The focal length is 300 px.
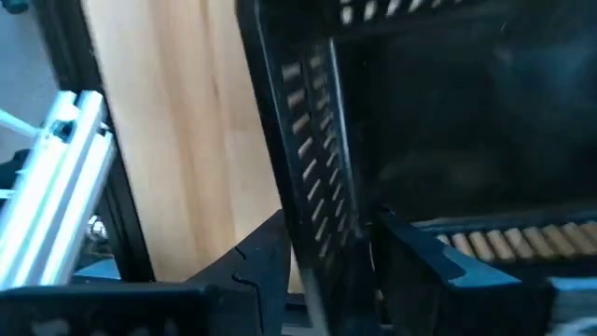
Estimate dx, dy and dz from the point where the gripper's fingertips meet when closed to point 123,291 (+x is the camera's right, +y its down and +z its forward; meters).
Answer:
(-0.031, -0.004, -0.075)

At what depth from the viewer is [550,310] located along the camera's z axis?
38 mm

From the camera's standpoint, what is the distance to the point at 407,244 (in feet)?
0.253

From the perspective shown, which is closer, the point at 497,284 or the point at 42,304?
the point at 42,304

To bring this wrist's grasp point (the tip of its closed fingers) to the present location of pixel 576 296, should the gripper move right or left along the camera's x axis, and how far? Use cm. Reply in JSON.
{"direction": "right", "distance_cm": 2.1}

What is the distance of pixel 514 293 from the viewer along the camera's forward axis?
0.044m

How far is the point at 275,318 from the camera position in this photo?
0.076 m

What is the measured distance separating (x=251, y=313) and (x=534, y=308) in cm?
4.2

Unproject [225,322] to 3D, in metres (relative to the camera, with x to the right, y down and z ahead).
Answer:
(-0.010, 0.020, 0.040)

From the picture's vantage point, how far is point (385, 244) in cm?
8.9

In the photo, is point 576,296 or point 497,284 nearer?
point 576,296

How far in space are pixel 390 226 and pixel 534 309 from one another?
0.049m

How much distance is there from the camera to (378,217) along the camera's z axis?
0.098 meters

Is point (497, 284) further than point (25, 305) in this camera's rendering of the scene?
Yes

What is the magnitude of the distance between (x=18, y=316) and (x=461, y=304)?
0.217 feet

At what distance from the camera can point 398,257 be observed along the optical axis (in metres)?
0.081

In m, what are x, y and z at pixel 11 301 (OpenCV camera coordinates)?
(-0.033, 0.015, 0.034)

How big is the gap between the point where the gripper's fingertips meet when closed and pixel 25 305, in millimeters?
86

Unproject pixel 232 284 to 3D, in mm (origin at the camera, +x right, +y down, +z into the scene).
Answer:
(-13, 21, 57)

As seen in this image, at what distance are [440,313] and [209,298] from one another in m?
0.050

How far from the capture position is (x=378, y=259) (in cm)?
9.6

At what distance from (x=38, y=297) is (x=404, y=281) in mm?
72

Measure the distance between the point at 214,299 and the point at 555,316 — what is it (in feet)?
0.138

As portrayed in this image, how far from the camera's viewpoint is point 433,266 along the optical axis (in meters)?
0.066
